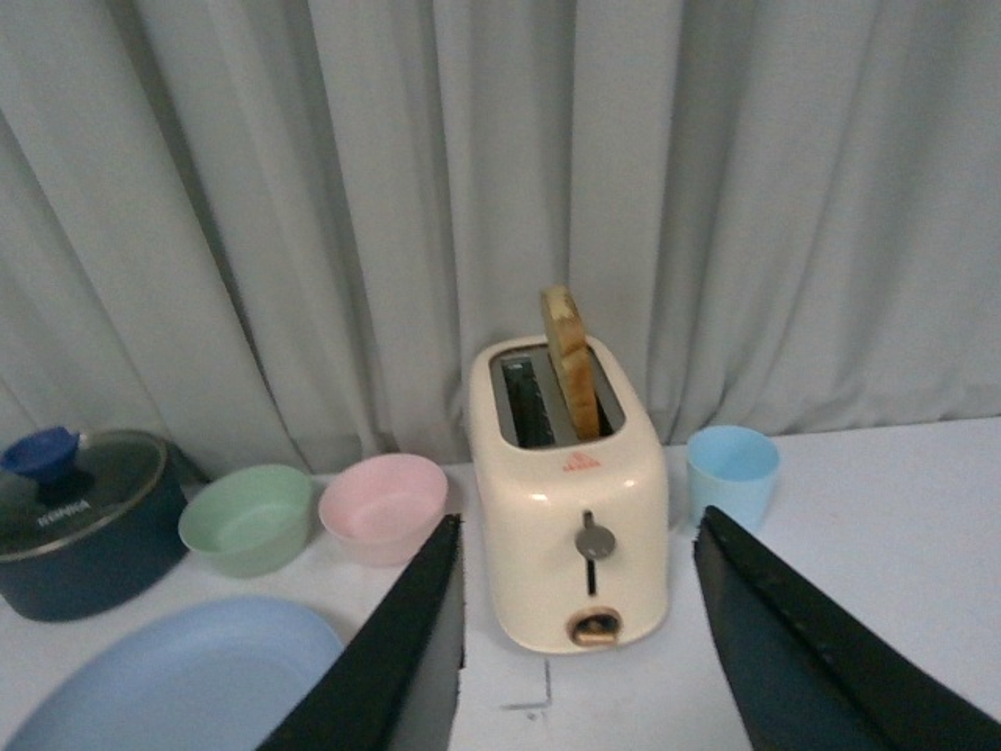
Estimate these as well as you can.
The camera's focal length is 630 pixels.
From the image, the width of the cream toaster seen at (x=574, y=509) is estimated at 12 cm.
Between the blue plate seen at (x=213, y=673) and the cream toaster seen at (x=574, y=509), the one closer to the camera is the cream toaster.
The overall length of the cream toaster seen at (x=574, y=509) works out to 20 cm.
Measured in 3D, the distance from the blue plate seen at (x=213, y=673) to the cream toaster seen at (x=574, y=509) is 31 cm.
